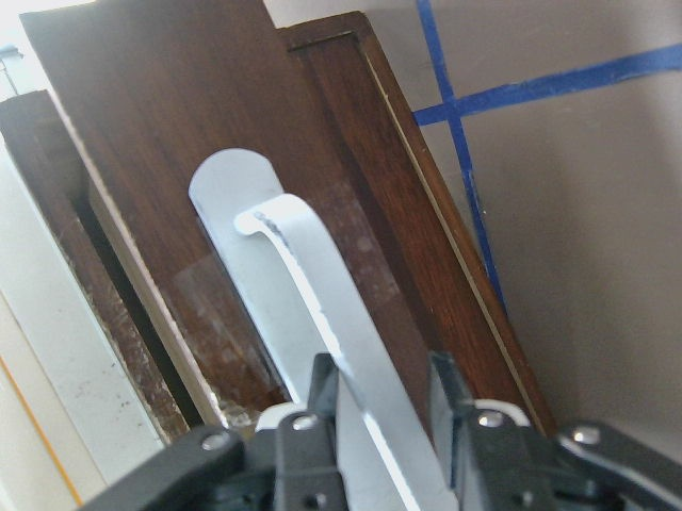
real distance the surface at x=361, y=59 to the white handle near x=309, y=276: 200 mm.
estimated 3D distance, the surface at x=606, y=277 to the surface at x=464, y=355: 93 mm.
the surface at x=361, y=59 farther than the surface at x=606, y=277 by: 49 mm.
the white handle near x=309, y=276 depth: 137 mm.
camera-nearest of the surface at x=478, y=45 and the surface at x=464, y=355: The surface at x=478, y=45.
